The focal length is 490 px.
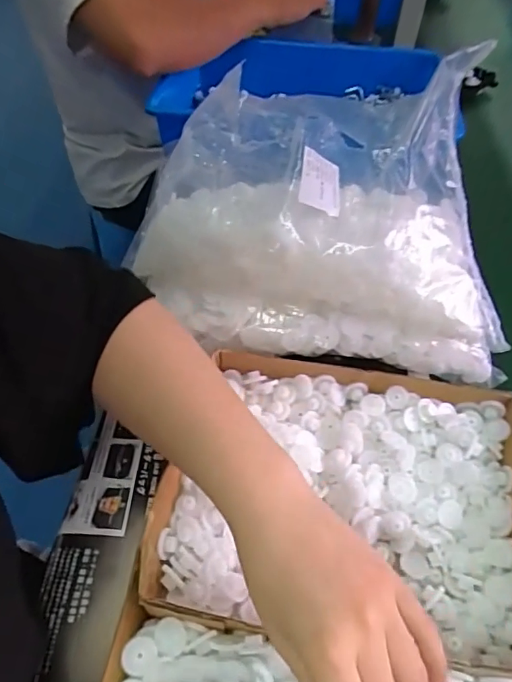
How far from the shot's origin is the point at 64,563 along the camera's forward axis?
35.7 centimetres

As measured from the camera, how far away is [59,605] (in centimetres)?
33.8

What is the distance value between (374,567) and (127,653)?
0.156 m

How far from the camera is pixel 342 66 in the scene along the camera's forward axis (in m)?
0.764

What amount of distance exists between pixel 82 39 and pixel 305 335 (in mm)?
546

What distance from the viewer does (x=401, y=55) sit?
0.693 meters

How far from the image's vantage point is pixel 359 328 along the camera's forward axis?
0.425 meters

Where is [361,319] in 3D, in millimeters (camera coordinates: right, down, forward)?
(92, -19, 426)

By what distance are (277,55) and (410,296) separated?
52.5 centimetres

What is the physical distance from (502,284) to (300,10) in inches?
26.81

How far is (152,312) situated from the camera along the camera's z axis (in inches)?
13.64

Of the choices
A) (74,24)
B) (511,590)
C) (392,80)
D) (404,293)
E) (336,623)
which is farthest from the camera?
(392,80)

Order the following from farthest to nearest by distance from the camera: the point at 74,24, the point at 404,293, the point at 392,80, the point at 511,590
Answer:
1. the point at 392,80
2. the point at 74,24
3. the point at 404,293
4. the point at 511,590

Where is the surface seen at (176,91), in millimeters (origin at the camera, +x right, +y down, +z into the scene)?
(-122, -382, 762)

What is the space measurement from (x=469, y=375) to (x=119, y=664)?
1.194 feet

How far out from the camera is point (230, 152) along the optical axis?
19.42 inches

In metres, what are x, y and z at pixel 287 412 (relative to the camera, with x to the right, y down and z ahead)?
(0.027, 0.061, 0.418)

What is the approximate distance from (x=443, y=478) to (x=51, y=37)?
0.751 metres

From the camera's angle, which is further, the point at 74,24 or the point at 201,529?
the point at 74,24

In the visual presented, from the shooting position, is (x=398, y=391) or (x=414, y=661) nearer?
(x=414, y=661)

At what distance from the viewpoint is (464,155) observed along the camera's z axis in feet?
3.858

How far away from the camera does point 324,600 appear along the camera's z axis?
243mm

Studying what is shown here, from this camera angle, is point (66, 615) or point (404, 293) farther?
point (404, 293)
